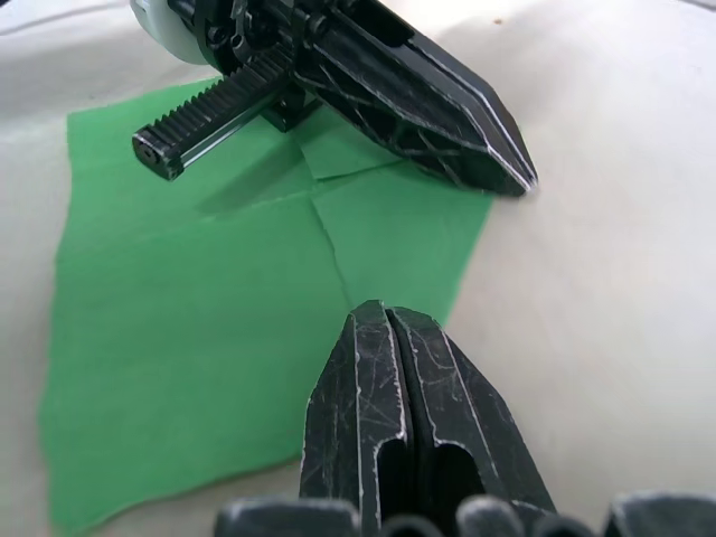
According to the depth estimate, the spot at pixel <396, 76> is 11.5 cm from the camera.
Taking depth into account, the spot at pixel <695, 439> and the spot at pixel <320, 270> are 9.1 cm apart.
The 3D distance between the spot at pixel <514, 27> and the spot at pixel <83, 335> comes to 19.7 cm.
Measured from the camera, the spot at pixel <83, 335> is 11.2 cm away.
